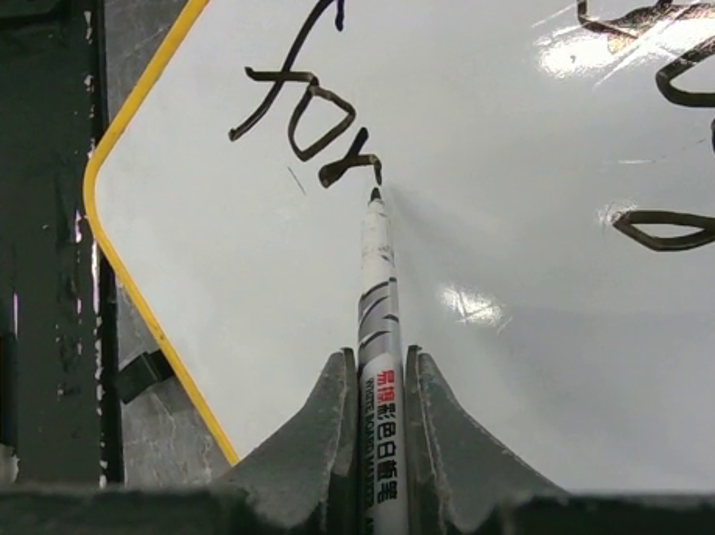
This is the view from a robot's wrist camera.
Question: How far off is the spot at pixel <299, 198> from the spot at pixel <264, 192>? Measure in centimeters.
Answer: 1.6 cm

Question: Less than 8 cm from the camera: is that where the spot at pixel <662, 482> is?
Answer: nope

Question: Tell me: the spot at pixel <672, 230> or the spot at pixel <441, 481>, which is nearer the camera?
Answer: the spot at pixel <441, 481>

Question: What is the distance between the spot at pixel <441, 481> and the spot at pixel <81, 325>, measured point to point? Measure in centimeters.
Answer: 27.7 cm

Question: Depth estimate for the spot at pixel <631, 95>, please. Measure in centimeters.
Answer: 15.1 cm

